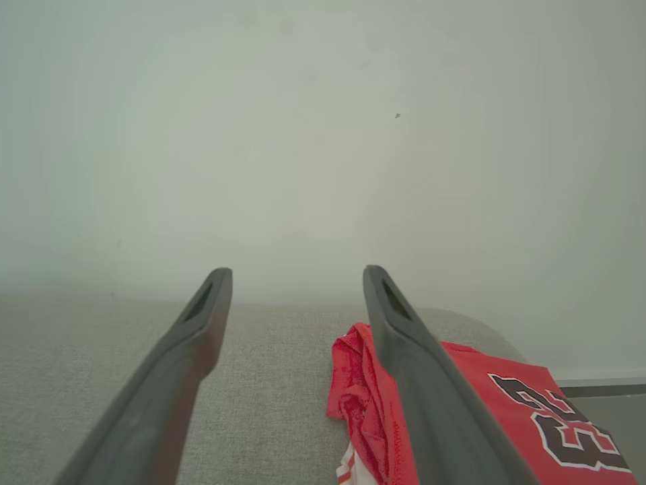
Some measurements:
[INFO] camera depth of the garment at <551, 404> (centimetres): 26.3
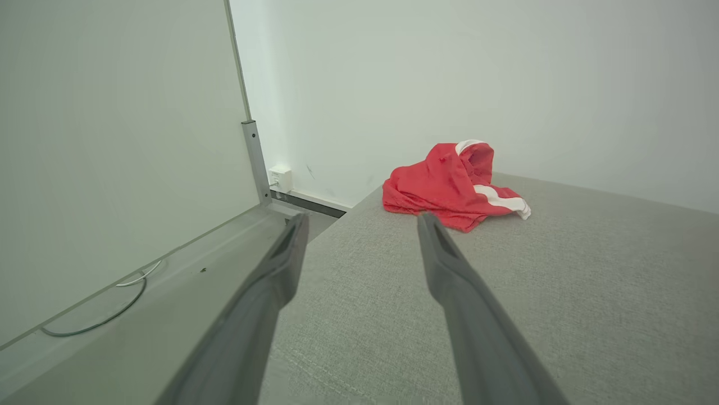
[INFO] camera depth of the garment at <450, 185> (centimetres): 39.1
